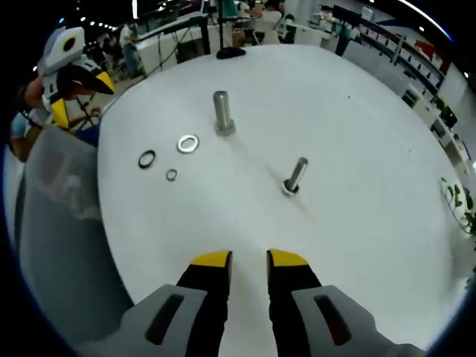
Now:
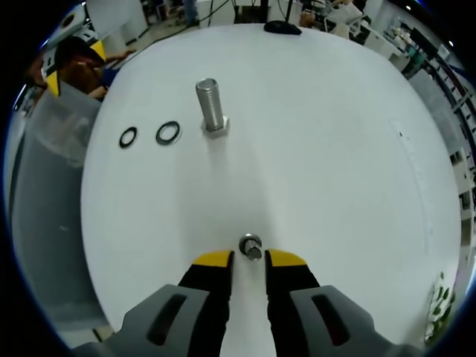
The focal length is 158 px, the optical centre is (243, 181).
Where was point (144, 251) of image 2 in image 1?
[203, 239]
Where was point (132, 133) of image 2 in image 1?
[150, 155]
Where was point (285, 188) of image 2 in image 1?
[290, 149]
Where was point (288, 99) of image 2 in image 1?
[262, 100]
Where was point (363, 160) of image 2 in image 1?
[329, 120]
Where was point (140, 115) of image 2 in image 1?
[150, 141]
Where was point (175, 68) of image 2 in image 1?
[163, 103]
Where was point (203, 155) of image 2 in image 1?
[224, 148]
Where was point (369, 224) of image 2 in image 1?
[355, 155]
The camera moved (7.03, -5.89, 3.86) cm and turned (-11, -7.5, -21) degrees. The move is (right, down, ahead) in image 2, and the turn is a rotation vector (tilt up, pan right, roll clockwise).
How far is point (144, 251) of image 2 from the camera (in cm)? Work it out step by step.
In image 1: (203, 239)
Lens distortion: too large to triangulate
Depth by eye ≈ 13.3 cm
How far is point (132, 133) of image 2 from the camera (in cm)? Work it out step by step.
In image 1: (150, 155)
Lens distortion: too large to triangulate
Depth by eye ≈ 17.6 cm
